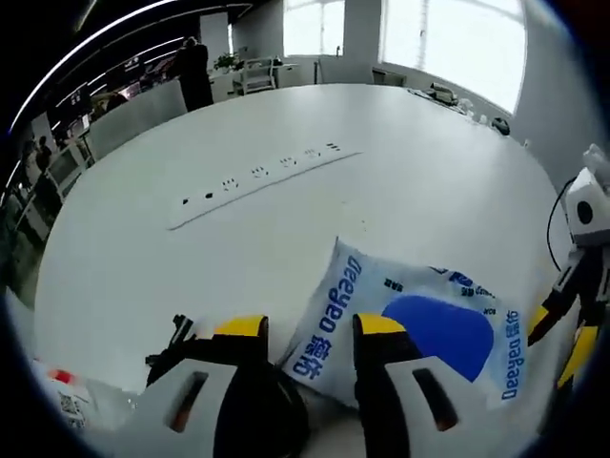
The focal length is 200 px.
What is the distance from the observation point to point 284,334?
0.406 feet

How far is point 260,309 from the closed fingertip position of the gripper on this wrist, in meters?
0.037

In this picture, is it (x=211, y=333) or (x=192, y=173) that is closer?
(x=211, y=333)

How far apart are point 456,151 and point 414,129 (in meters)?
0.116

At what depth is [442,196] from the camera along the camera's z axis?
23.0cm

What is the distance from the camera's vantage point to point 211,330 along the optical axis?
121 millimetres

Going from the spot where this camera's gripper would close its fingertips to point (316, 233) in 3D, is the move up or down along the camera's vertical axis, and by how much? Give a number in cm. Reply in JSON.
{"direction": "up", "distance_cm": 4.5}

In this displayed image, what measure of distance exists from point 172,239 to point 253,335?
0.495ft

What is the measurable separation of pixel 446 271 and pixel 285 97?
2.110 ft

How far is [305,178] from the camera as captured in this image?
9.46 inches

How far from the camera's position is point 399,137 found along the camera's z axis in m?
0.348

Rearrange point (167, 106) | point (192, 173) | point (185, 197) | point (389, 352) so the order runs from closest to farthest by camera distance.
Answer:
point (389, 352) → point (185, 197) → point (192, 173) → point (167, 106)

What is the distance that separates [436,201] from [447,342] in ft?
0.576

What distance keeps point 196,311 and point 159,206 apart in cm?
16.2

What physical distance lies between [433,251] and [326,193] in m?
0.131

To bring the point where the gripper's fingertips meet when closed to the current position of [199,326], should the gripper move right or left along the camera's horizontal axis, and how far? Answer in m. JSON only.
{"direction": "left", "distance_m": 0.081}

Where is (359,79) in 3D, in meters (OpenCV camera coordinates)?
(0.329, -0.995, 1.064)

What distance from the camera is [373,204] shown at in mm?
212

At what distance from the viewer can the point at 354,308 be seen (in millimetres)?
125

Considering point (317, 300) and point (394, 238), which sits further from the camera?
point (394, 238)

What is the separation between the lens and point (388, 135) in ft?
1.153

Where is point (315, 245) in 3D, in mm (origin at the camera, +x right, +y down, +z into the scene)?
(3, 16, 175)

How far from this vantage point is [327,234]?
7.22 inches

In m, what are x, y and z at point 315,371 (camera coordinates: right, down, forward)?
(0.002, 0.084, 0.096)

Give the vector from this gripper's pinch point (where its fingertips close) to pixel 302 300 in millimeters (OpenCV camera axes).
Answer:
(-4, 3, 17)

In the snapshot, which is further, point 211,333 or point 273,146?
point 273,146

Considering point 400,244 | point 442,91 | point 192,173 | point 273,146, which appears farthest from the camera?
point 442,91
